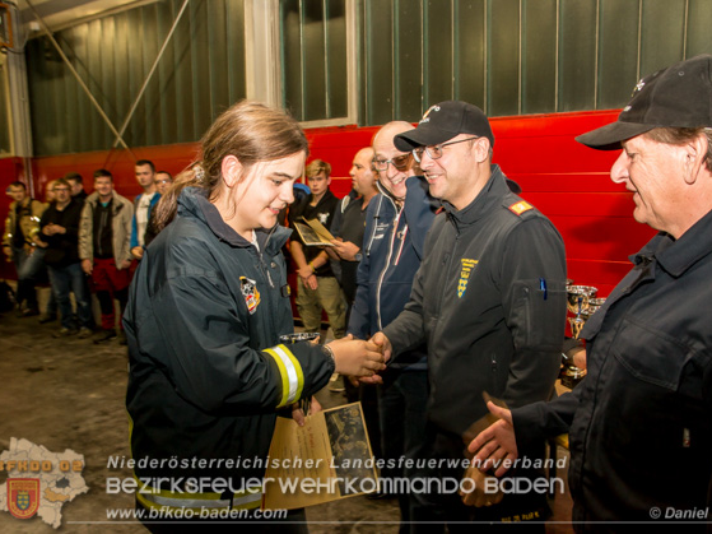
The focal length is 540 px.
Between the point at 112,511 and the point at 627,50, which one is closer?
the point at 112,511

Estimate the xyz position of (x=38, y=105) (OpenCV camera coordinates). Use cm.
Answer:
(-567, -289, 981)

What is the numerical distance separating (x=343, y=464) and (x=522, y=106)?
4050 millimetres

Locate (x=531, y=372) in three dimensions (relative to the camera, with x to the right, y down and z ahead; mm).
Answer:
(593, 357, 1826)

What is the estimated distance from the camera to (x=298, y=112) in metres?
6.66

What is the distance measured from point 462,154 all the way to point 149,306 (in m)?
1.34

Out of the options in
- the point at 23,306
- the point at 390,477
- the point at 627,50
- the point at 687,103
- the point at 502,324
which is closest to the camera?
the point at 687,103

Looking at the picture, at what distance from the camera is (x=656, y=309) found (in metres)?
1.24

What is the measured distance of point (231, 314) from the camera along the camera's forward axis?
150cm

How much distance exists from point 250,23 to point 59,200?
3.38 metres

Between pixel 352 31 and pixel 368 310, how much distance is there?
157 inches

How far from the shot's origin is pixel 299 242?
552cm

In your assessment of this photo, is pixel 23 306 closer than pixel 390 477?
No

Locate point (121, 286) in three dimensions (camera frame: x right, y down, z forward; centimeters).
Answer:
(-289, 24, 675)

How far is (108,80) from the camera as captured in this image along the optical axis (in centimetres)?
870

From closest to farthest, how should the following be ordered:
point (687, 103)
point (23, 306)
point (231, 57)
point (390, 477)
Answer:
point (687, 103), point (390, 477), point (231, 57), point (23, 306)

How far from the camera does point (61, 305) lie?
727cm

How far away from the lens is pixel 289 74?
673 centimetres

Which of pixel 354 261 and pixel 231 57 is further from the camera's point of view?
pixel 231 57

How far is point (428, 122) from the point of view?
2.28 m

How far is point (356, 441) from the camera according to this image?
1.96 meters

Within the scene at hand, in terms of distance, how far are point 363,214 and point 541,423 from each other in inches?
119

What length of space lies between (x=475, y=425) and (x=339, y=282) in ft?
11.4
